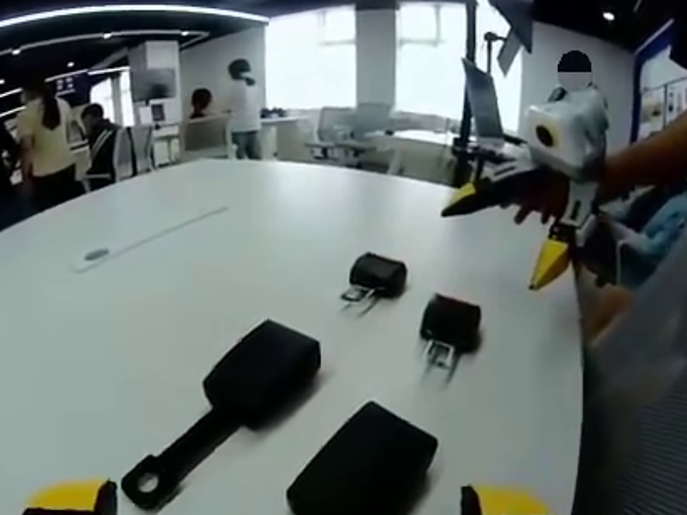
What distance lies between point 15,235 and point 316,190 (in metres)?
0.68

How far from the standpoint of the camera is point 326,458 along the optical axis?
15.7 centimetres

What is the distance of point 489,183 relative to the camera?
1.093 feet

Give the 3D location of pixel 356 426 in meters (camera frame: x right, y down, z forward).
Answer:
(0.009, 0.089, 0.174)

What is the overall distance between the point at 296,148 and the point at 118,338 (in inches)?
154.09

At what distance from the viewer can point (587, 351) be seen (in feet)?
0.96

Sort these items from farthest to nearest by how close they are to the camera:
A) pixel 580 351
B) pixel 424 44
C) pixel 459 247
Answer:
pixel 424 44
pixel 459 247
pixel 580 351

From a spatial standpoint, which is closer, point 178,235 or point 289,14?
point 178,235

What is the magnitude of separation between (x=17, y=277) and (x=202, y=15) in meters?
5.53

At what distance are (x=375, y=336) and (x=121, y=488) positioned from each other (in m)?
0.22

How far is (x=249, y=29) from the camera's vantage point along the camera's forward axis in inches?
182.52

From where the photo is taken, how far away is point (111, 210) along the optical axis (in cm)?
61.8

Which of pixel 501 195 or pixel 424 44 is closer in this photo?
pixel 501 195

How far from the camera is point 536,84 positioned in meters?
3.26

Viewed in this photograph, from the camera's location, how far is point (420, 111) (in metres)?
3.96

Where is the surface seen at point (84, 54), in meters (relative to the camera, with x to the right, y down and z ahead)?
(-3.983, -3.677, 4.050)

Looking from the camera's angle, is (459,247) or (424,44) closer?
(459,247)

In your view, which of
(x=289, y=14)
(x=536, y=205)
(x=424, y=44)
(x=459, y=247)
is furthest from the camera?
(x=289, y=14)

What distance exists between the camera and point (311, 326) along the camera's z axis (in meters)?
0.30

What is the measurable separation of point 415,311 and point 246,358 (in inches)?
6.76

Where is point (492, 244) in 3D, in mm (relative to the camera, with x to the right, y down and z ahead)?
(223, -26, 498)

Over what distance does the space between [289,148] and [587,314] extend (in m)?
3.96

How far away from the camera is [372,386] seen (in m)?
0.24
